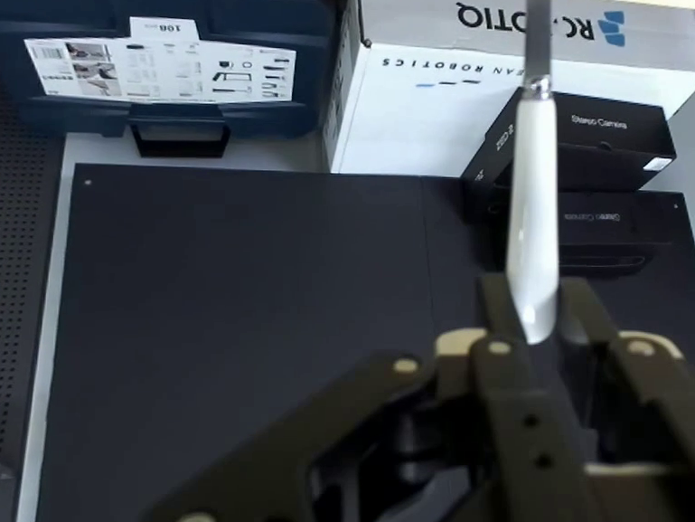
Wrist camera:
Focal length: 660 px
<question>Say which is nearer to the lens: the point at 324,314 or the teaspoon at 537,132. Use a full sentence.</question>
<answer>Between the point at 324,314 and the teaspoon at 537,132, the lens is nearest to the teaspoon at 537,132.</answer>
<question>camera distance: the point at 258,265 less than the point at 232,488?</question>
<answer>No.</answer>
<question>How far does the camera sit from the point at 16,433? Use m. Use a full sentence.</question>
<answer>The estimated depth of the point at 16,433 from the camera is 0.785 m.</answer>
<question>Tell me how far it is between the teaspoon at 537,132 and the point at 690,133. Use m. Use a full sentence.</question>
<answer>The point at 690,133 lies at a distance from the teaspoon at 537,132 of about 1.136 m.</answer>
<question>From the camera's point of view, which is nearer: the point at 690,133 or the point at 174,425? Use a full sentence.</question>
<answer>Measured from the camera, the closer of the point at 690,133 and the point at 174,425 is the point at 174,425.</answer>
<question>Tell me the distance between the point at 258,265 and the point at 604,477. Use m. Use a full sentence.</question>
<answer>Taking depth into account, the point at 258,265 and the point at 604,477 are 0.772 m apart.</answer>
